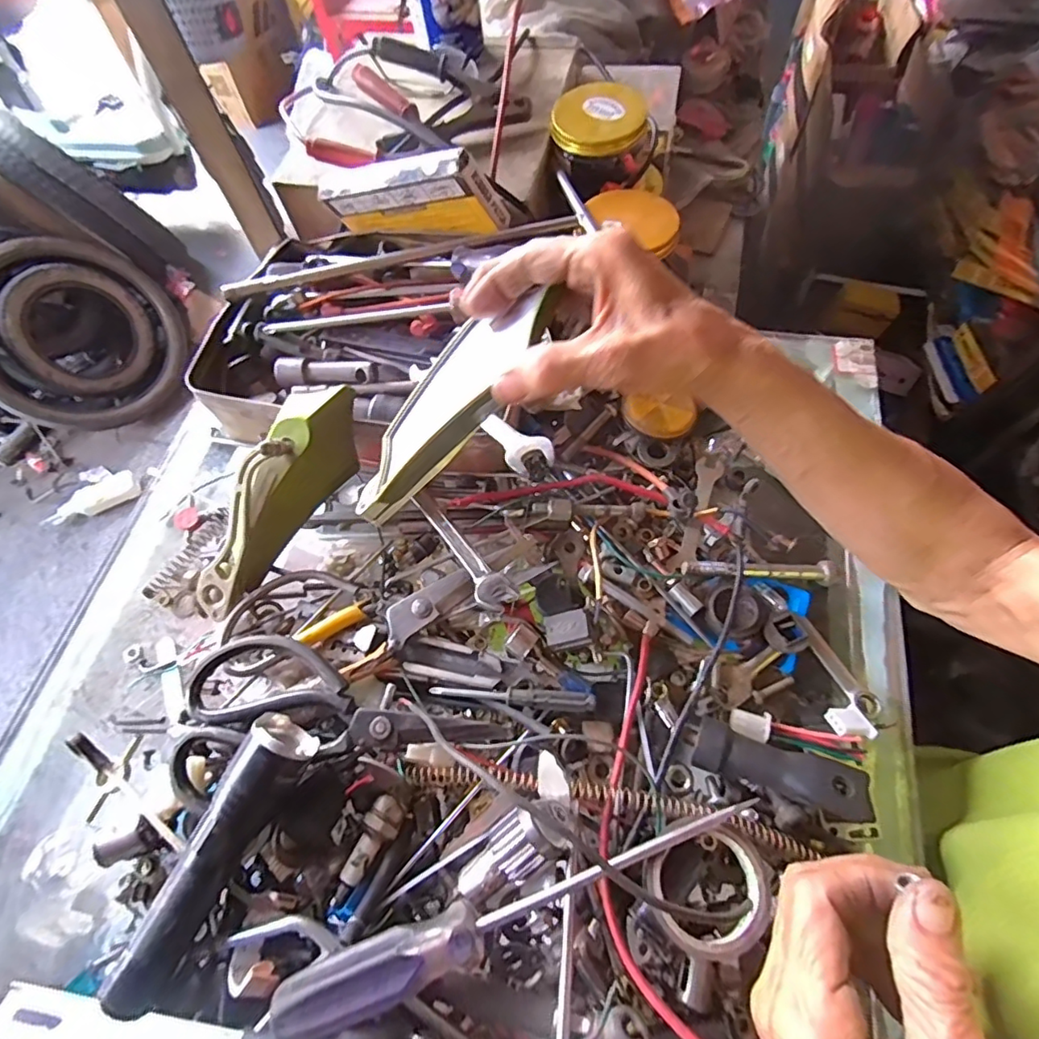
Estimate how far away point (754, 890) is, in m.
0.247
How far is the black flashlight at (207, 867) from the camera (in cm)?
27.2
